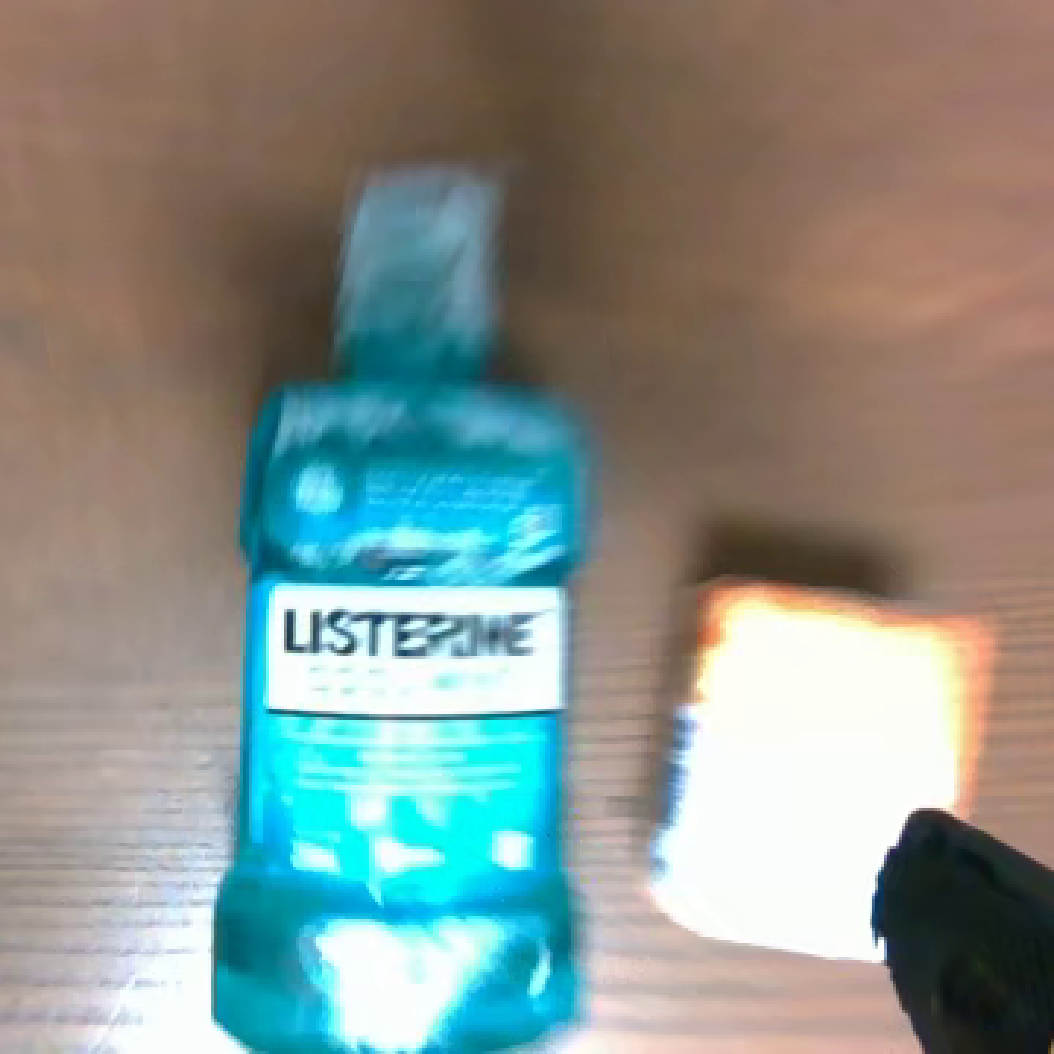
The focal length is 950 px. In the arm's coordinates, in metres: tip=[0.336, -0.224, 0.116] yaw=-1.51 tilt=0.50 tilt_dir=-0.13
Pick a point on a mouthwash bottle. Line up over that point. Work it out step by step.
Mouthwash bottle: at (393, 906)
Spot straight below the gripper: (374, 741)
Gap right in the picture ≈ 0.003 m
Gap up in the picture ≈ -0.027 m
Picture right, in the arm's axes = (cos(yaw), sin(yaw)) = (cos(-1.51), sin(-1.51)) = (0.061, -0.998)
Picture up, in the arm's axes = (-sin(yaw), cos(yaw)) = (0.998, 0.061)
Move = gap right * picture right + gap up * picture up = 0.003 * (0.061, -0.998) + (-0.027) * (0.998, 0.061) = (-0.027, -0.005) m
Target = tip + move = (0.336, -0.224) + (-0.027, -0.005) = (0.309, -0.229) m
Distance to move = sqrt((-0.027)^2 + (-0.005)^2) = 0.027 m
Lined up already (within 0.02 m)? 0.027 >= 0.02, so no
